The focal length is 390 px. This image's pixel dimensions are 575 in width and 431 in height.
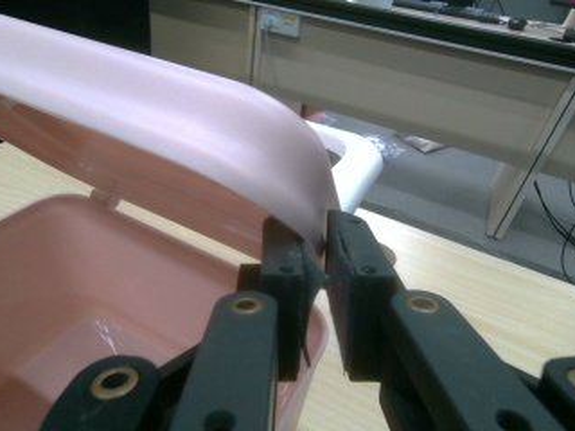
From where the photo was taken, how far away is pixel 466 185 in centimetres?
199.7

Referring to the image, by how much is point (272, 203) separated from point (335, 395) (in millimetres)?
266

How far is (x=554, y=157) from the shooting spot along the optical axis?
1.397 meters

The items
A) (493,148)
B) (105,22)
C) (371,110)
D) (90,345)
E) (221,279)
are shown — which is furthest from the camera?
(371,110)

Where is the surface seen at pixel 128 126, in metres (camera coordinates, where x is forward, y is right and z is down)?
(0.091, -0.038, -0.021)

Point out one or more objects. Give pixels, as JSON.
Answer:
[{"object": "handle", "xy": [356, 166]}]

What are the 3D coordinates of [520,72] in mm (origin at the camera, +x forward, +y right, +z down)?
(1339, 786, -483)

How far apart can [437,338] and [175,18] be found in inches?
85.35

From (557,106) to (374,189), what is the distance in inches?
30.10

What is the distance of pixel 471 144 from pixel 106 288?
1.530 metres

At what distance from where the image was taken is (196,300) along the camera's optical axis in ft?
0.929

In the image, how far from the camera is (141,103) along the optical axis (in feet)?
0.306

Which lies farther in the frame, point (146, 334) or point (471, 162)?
point (471, 162)

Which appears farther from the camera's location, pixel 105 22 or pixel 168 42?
pixel 168 42

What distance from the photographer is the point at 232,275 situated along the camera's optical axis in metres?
0.252

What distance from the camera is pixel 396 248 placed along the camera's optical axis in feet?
1.565

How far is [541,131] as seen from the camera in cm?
138.9

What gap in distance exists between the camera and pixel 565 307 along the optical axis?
1.418ft
